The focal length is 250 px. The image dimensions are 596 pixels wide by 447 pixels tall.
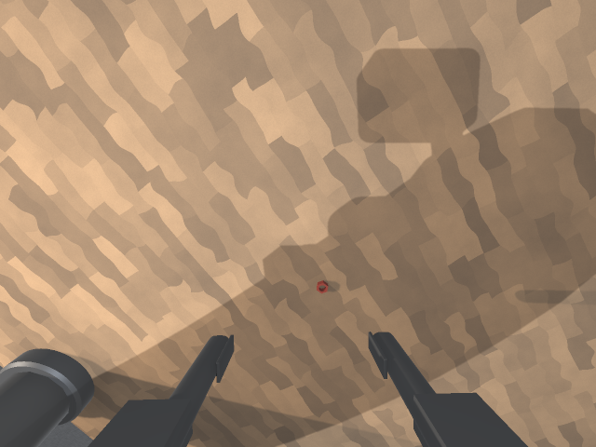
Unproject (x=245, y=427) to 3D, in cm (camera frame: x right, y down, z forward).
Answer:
(-6.2, 23.9, 29.7)

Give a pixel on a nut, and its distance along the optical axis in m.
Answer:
[322,290], 0.234 m

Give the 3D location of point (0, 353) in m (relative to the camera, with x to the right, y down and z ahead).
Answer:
(-0.325, 0.142, 0.277)

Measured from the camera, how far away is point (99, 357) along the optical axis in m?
0.27

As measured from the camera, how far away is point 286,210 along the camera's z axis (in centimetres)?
21.5

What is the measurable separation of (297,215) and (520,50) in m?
0.19

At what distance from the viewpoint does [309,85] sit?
18.6 cm

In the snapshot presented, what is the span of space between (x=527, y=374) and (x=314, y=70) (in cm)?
35.2

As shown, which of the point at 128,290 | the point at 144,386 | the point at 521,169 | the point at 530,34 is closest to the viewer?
the point at 530,34

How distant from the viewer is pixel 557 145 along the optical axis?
0.19m

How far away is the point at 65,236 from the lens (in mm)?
231

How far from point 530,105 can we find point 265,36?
196mm

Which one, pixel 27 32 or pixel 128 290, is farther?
pixel 128 290

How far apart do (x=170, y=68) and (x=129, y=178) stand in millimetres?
93

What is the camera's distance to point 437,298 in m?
0.23

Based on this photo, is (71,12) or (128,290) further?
(128,290)

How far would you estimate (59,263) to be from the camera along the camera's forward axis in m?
0.24

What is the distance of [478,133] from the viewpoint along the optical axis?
0.19m
